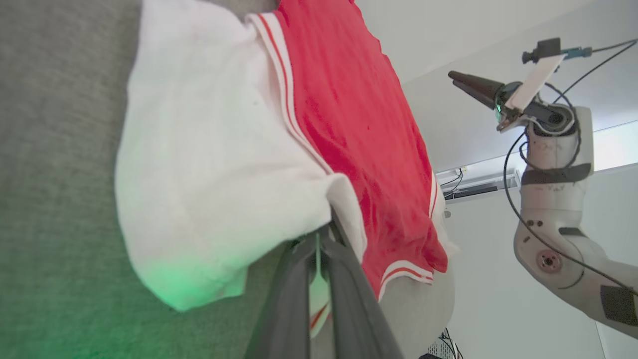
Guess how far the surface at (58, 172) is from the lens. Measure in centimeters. roughly 6.7 cm
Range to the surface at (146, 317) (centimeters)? roughly 8.0 cm
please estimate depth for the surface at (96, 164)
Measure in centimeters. roughly 7.4 cm
